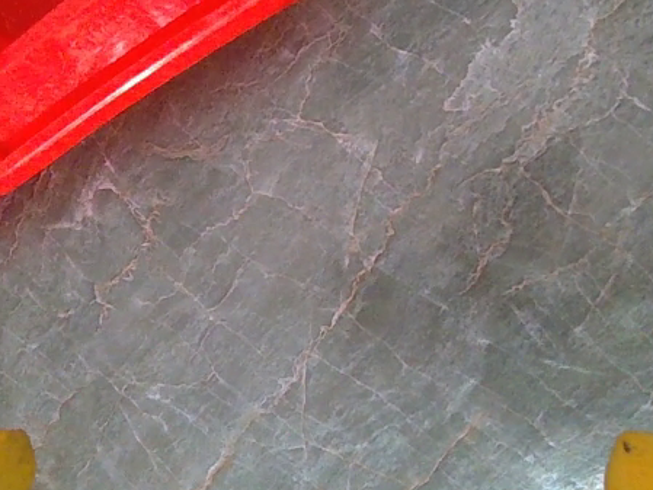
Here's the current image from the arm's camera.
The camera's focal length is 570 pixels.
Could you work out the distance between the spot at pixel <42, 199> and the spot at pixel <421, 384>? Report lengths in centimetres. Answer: 14.2 cm.
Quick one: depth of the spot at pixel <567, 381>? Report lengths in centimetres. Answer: 14.8 cm.
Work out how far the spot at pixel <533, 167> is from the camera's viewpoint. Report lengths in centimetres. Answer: 14.6 cm.
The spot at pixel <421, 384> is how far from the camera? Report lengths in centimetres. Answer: 16.0 cm.
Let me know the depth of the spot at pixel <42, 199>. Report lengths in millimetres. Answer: 196 mm.
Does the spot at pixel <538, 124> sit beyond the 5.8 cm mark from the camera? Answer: Yes.
